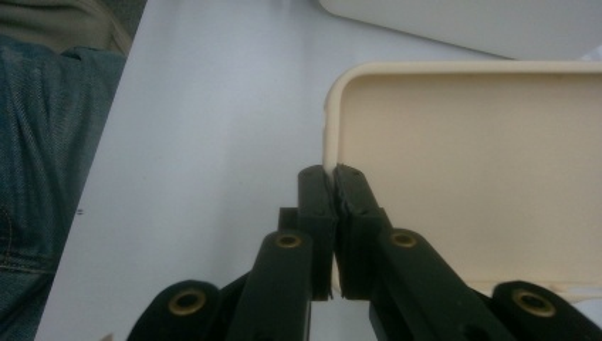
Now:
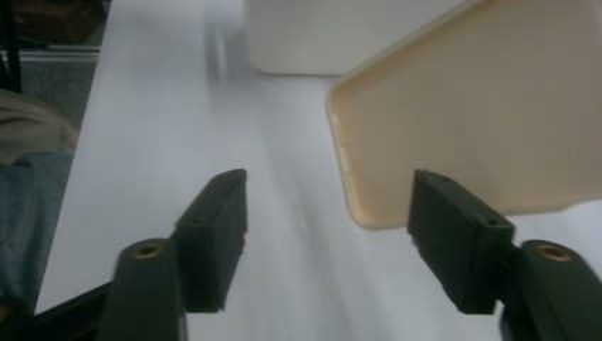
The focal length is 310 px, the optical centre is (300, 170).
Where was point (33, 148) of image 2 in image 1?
[83, 41]
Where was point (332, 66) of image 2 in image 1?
[404, 20]
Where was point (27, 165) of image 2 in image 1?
[78, 58]
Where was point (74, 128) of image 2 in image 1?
[123, 32]
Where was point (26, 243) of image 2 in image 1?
[72, 134]
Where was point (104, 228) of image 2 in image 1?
[149, 138]
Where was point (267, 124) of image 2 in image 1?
[322, 69]
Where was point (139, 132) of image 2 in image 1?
[194, 50]
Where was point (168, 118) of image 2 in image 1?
[223, 41]
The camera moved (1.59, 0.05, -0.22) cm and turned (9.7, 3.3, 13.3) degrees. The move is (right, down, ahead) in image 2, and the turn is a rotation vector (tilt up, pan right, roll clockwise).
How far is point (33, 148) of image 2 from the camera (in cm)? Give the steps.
In image 1: (83, 41)
Lens distortion: small
Without the rotation = (83, 41) rotated by (-9.7, -3.3, -13.3) degrees = (47, 149)
Parallax in x = 47 - 33 = 14 px
Pixels from centre = 47 - 300 = -253 px
Depth = (focal length * move right - pixels from centre * move ahead) / parallax = (310 * 1.59 - (-253) * (-0.22)) / 14 = (492.9 - 55.66) / 14 = 437.24 / 14 = 31.2 cm
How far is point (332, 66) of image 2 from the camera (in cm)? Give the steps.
In image 1: (404, 20)
Lens distortion: small
Without the rotation = (404, 20) rotated by (-9.7, -3.3, -13.3) degrees = (350, 66)
Parallax in x = 350 - 332 = 18 px
Pixels from centre = 350 - 300 = 50 px
Depth = (focal length * move right - pixels from centre * move ahead) / parallax = (310 * 1.59 - 50 * (-0.22)) / 18 = (492.9 - (-11)) / 18 = 503.9 / 18 = 28.0 cm
